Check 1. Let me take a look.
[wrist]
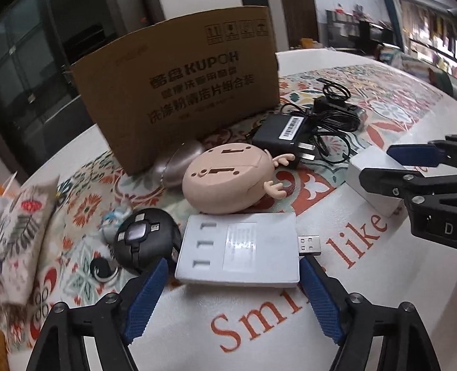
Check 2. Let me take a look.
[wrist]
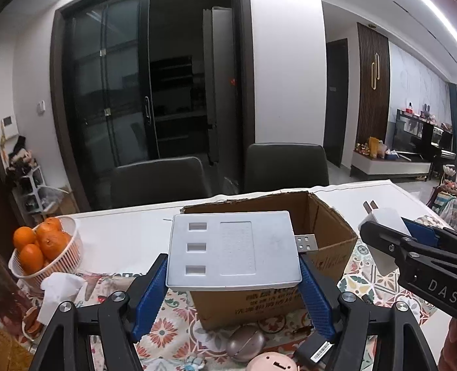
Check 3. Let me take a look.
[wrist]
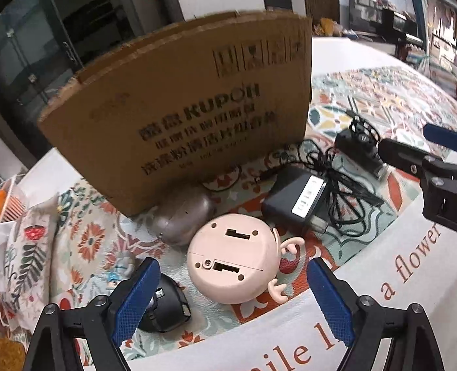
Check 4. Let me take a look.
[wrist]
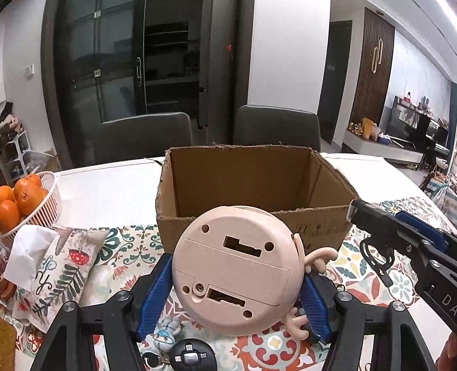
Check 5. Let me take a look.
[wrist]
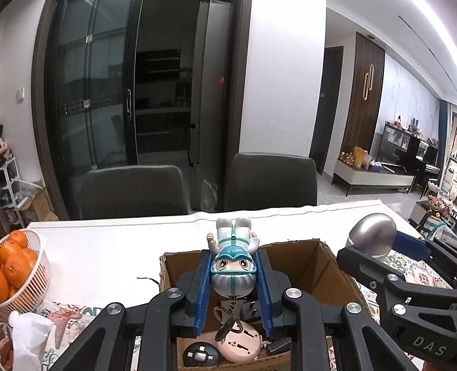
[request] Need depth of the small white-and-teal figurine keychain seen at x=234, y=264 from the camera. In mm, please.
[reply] 96
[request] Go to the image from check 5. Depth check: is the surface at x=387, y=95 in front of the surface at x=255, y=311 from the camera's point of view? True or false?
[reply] false
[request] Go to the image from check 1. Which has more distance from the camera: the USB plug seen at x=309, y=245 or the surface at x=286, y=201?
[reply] surface at x=286, y=201
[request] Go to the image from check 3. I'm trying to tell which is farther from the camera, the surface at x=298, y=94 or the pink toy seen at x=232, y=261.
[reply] surface at x=298, y=94
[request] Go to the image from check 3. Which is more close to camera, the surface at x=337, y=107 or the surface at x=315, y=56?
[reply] surface at x=337, y=107
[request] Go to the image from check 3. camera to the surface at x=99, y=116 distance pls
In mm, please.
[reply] 113
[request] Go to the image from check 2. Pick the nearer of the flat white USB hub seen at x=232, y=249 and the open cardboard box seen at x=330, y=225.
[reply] flat white USB hub
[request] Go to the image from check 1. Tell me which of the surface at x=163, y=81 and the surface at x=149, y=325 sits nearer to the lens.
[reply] surface at x=149, y=325
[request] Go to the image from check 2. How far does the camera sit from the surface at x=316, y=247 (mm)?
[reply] 105
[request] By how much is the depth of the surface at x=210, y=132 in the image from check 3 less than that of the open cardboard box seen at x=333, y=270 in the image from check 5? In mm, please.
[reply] 68
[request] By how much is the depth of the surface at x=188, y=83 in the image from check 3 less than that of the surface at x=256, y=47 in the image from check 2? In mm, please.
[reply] 997
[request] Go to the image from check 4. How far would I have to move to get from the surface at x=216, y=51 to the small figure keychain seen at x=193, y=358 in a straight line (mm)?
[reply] 1635
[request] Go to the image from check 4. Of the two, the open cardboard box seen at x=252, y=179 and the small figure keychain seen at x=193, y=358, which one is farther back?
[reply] open cardboard box
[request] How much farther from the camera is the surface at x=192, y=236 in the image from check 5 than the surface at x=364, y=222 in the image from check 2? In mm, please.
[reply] 352
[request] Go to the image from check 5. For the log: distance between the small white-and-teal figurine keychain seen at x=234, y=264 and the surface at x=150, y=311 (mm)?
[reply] 49
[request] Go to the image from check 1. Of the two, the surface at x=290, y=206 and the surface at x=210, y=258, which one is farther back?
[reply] surface at x=290, y=206
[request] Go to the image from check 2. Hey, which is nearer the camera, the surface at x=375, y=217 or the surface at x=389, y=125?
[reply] surface at x=375, y=217
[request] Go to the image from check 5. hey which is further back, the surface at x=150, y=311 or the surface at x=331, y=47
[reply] surface at x=331, y=47
